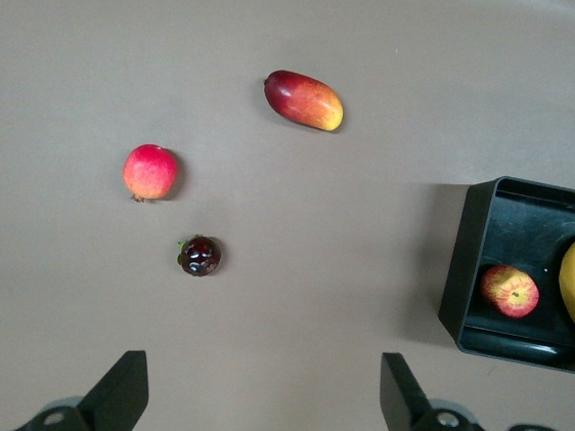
If this image were projected onto a thin screen and watched from in front of the screen, would the apple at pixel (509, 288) appear to the left or right of the red-yellow mango-like fruit at pixel (298, 96)? -> Right
Taking max over x of the image's centre point and the apple, which would be picked, the object or the centre? -> The object
Putting the red-yellow mango-like fruit at pixel (298, 96) and the red fruit at pixel (149, 172) in a lunchbox without changing their sideways order in the image, on which side does the red fruit at pixel (149, 172) end up: right or left? -> Left
Would it be wrong to say the red fruit at pixel (149, 172) is in the left half of the picture? -> No
